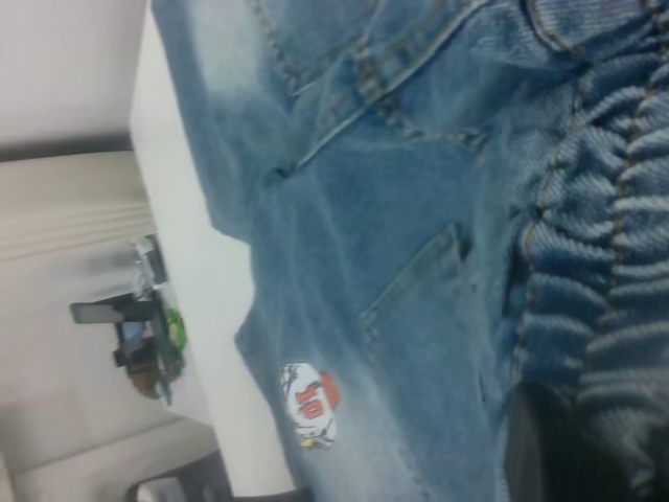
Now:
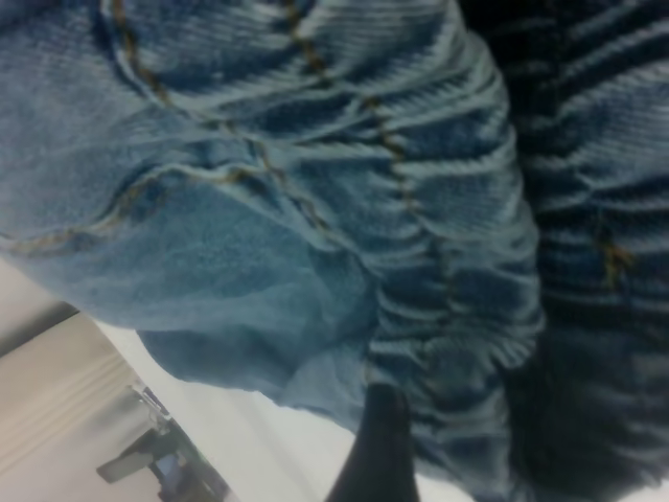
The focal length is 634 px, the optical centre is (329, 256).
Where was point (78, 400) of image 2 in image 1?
[92, 229]
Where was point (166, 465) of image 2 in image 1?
[131, 330]
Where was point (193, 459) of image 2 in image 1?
[161, 334]
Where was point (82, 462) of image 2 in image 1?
[58, 293]
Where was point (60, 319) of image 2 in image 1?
[107, 149]
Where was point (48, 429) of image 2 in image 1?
[54, 242]
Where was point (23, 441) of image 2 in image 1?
[28, 243]
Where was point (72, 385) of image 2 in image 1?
[93, 213]
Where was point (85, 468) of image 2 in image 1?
[58, 299]
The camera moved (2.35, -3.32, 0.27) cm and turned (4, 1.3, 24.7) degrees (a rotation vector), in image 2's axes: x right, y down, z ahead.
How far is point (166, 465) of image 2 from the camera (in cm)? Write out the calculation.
Same point in image 1: (131, 330)
Lens distortion: small
Corrected for the turn = (131, 330) rotated by (-4, -1.3, -24.7) degrees = (172, 456)
Parallax in y = 456 - 465 = -9 px, too small to triangulate
Depth by eye: about 253.0 cm
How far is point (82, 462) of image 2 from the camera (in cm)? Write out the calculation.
Same point in image 1: (58, 293)
Lens distortion: small
Corrected for the turn = (58, 293) rotated by (-4, -1.3, -24.7) degrees = (88, 453)
Parallax in y = 453 - 462 = -9 px, too small to triangulate
Depth by eye: about 256.9 cm
